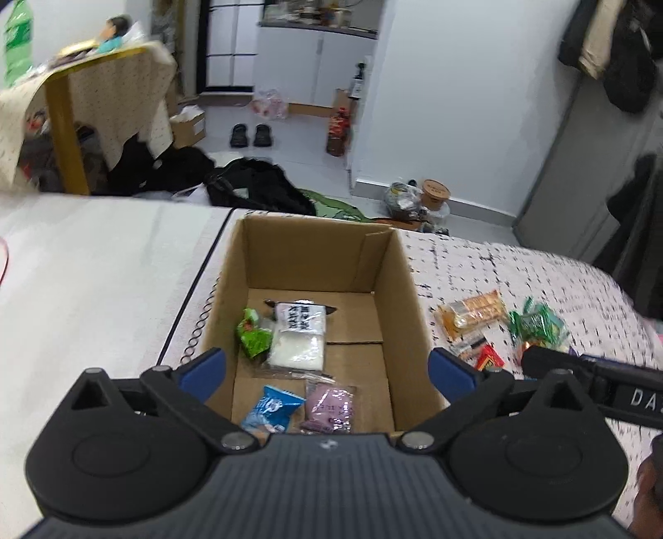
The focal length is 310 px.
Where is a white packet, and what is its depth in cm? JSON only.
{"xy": [300, 336], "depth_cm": 27.3}
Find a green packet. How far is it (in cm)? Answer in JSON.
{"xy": [252, 336], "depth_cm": 25.2}
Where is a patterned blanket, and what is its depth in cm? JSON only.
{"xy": [518, 269], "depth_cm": 43.1}
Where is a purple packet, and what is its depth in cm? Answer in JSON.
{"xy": [329, 406], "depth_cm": 22.8}
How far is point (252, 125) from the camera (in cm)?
192.0
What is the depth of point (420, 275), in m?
0.400
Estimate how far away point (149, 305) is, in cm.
30.3
